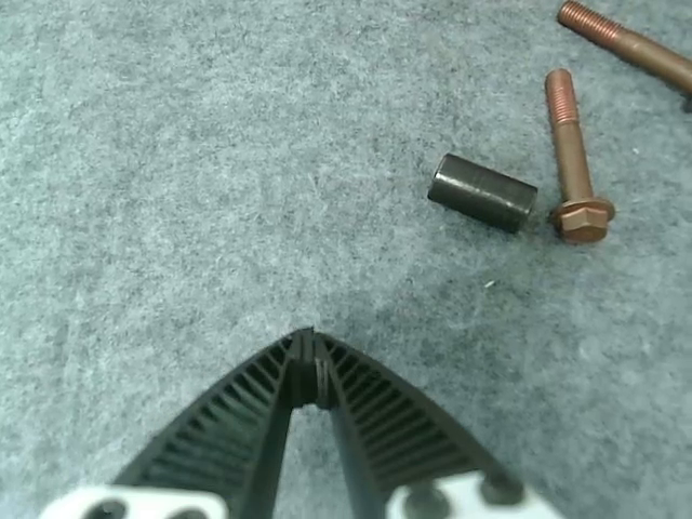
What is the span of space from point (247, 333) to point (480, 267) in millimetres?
85

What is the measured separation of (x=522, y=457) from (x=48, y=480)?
0.148m

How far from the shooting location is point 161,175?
0.635 ft

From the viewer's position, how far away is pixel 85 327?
172mm

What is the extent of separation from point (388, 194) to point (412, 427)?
4.32 inches

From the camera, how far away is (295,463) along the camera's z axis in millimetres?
152

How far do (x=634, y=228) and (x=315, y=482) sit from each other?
14.1 centimetres

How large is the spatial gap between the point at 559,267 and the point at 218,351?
4.81 inches

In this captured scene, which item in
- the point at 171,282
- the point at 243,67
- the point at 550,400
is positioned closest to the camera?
the point at 550,400

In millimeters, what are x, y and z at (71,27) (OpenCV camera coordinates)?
(-126, -107, 225)

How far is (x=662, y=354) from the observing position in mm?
160

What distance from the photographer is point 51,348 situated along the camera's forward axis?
17.0 centimetres

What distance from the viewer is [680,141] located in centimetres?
18.9

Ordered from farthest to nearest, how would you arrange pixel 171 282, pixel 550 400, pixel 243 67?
pixel 243 67
pixel 171 282
pixel 550 400

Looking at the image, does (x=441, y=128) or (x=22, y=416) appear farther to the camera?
(x=441, y=128)

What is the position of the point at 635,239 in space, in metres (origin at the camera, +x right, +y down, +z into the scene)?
(0.104, -0.007, 0.175)

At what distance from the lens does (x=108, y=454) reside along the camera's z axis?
15.6 cm

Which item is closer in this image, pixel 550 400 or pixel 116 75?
pixel 550 400

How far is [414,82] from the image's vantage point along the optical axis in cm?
20.5

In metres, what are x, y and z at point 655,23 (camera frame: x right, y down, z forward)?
(0.136, -0.103, 0.212)

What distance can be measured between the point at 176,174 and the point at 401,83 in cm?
10.0

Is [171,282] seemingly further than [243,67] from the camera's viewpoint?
No

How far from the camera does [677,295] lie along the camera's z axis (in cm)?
16.7
